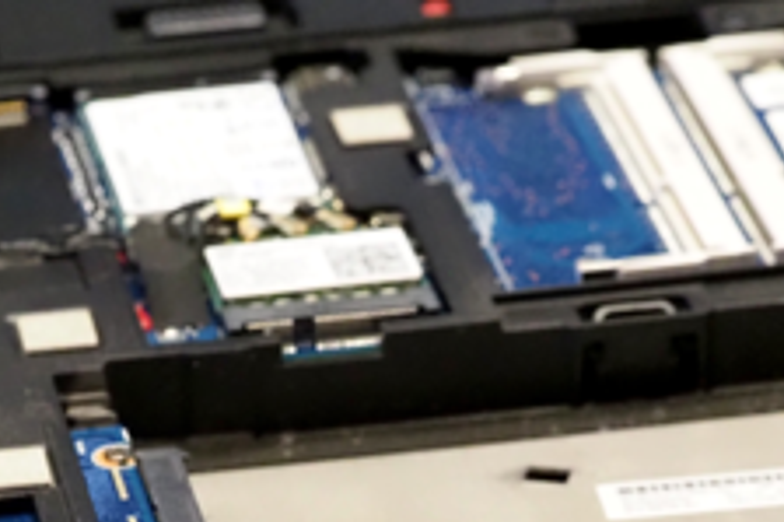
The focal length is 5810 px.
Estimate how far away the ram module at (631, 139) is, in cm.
85.9
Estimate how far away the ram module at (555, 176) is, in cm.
86.5
